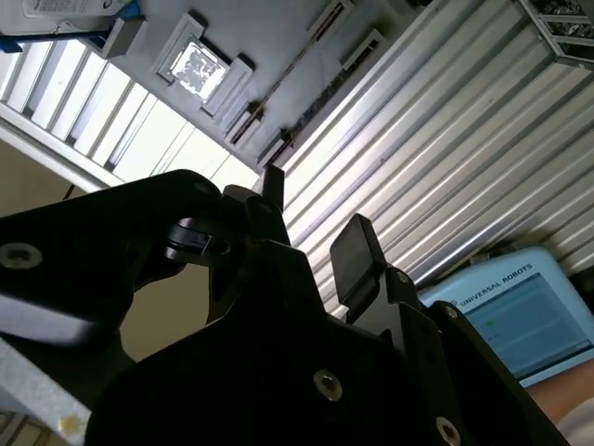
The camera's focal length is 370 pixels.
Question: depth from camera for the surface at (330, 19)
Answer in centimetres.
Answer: 26.6cm from the camera.

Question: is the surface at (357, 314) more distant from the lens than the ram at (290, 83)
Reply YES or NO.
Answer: NO.

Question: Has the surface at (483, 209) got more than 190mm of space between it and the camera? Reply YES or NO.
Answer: YES.

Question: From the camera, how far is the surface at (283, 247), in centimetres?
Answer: The depth is 9.6cm.

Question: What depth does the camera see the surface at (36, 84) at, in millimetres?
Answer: 316mm from the camera.

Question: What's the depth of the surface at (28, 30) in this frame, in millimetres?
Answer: Maybe 190mm.

